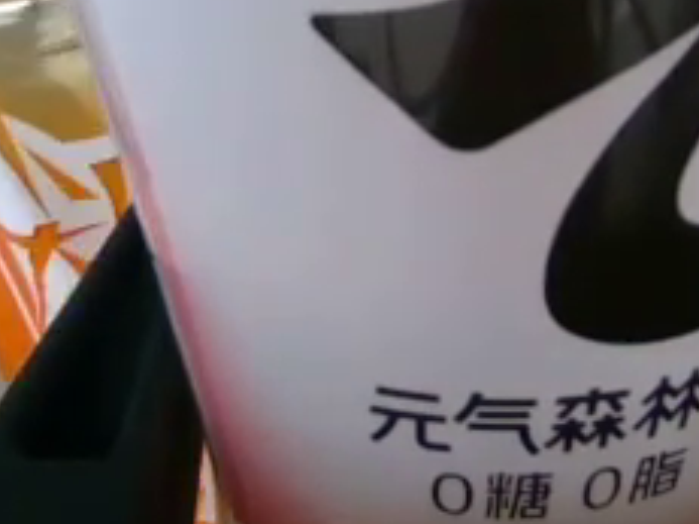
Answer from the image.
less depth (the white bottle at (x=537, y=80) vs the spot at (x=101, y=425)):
the white bottle at (x=537, y=80)
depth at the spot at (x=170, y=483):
0.09 meters
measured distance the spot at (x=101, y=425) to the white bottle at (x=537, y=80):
0.05 meters
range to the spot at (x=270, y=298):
0.07 meters
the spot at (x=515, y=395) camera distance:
0.07 meters
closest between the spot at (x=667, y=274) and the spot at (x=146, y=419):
the spot at (x=667, y=274)
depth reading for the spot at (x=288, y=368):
0.07 meters
